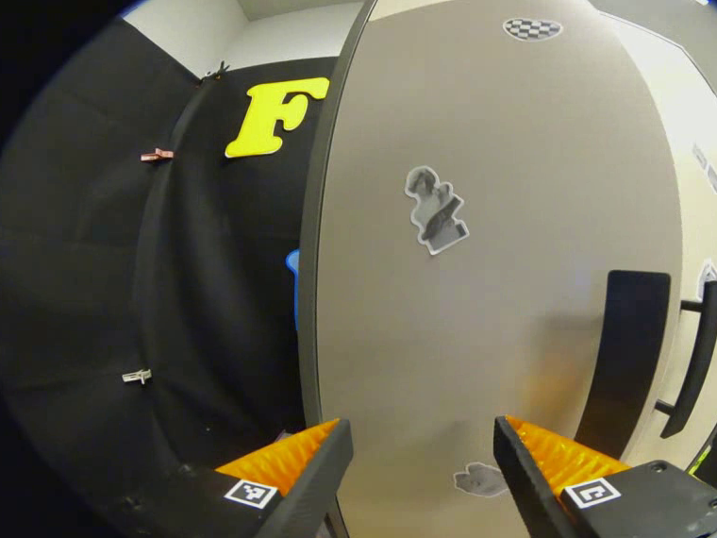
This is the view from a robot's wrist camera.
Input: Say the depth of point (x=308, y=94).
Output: 80.9 cm
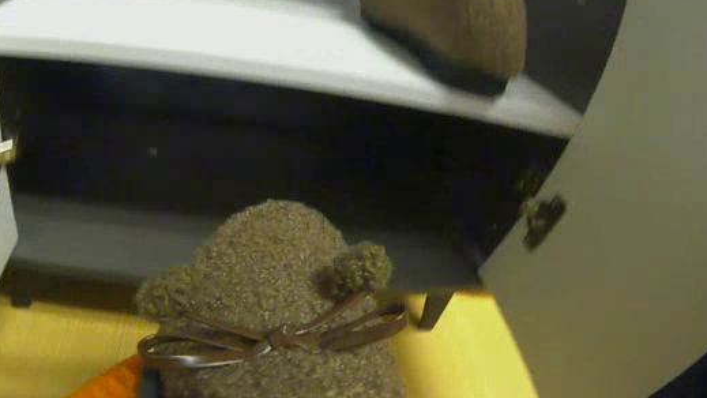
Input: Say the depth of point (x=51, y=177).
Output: 34.5 cm
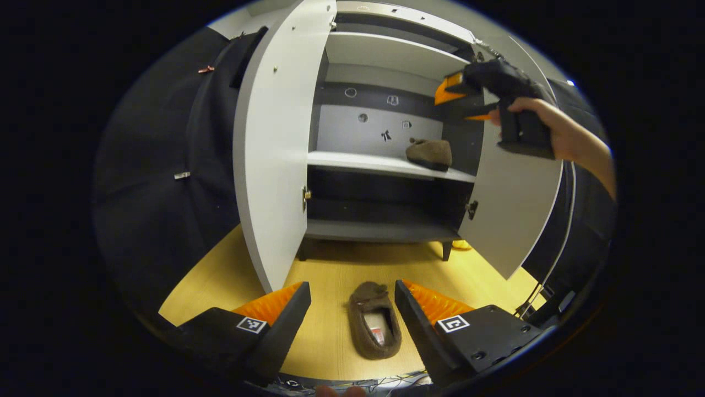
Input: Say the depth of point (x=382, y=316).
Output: 28.4 cm
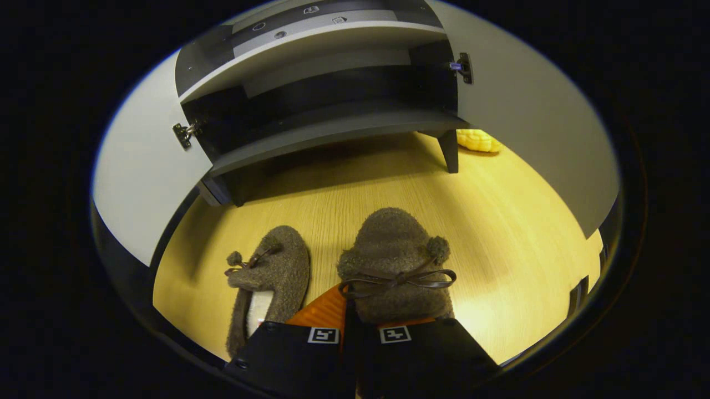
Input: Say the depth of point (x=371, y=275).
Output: 10.9 cm
